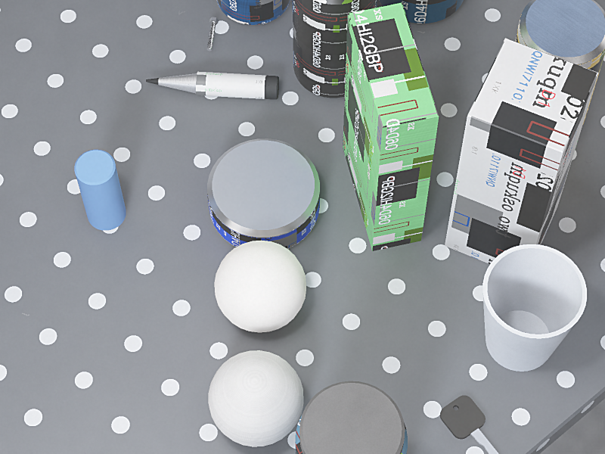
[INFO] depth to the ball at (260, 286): 106.1 cm.
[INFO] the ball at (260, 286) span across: 6.5 cm.
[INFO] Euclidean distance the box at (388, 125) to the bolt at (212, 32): 29.5 cm.
